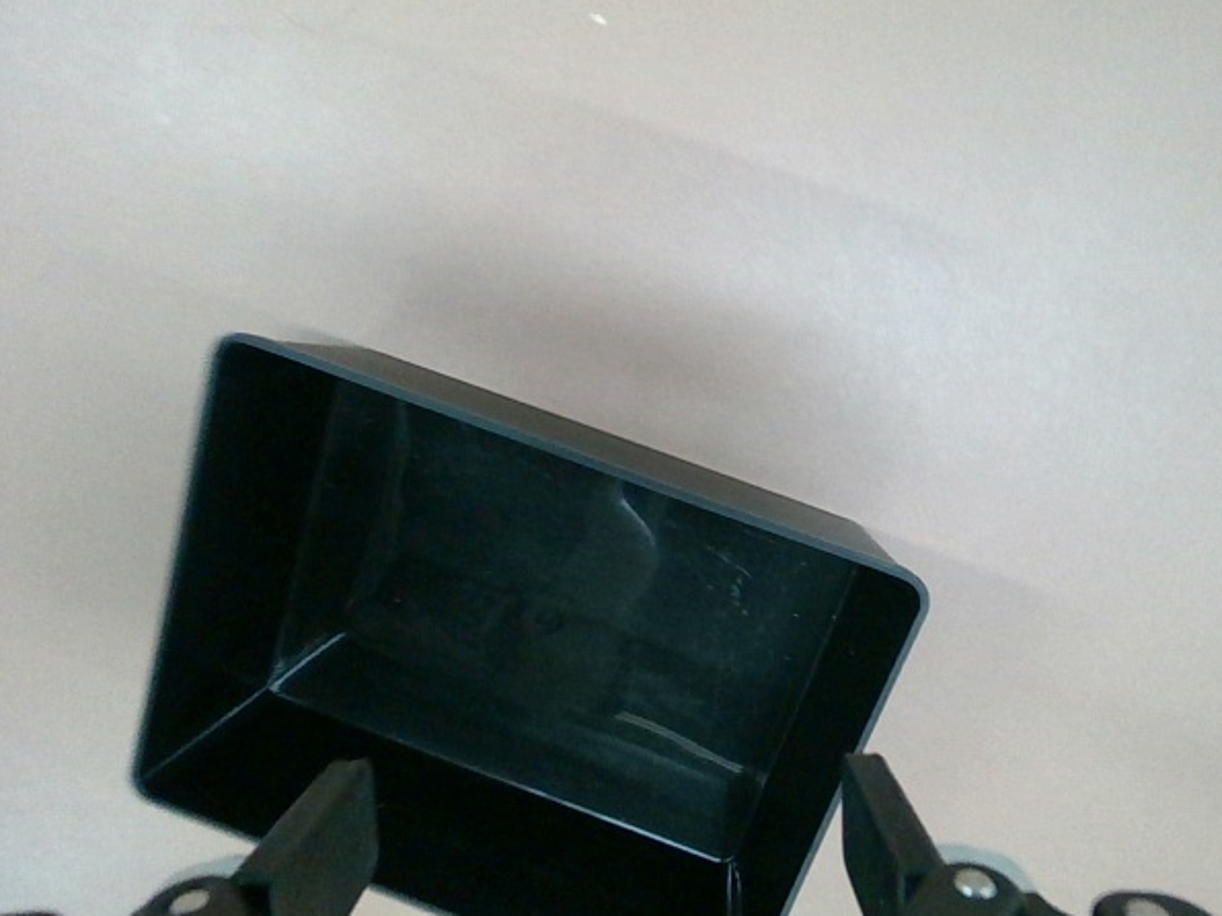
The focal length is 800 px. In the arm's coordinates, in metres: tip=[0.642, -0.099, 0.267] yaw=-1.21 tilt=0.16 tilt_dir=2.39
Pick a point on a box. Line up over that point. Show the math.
Box: pixel (604, 660)
Where the gripper would land: (709, 495)
Error right in the image ≈ -0.061 m
Error up in the image ≈ -0.099 m
Image right, in the arm's axes = (cos(yaw), sin(yaw)) = (cos(-1.21), sin(-1.21)) = (0.353, -0.936)
Image up, in the arm's axes = (-sin(yaw), cos(yaw)) = (0.936, 0.353)
Move = error right × image right + error up × image up = -0.061 × (0.353, -0.936) + (-0.099) × (0.936, 0.353) = (-0.114, 0.022) m
New position = tip + move = (0.642, -0.099) + (-0.114, 0.022) = (0.528, -0.077) m
Length of the move = √((-0.114)² + 0.022²) = 0.116 m
Lined up before the move (within 0.02 m)? 0.116 ≥ 0.02, so no
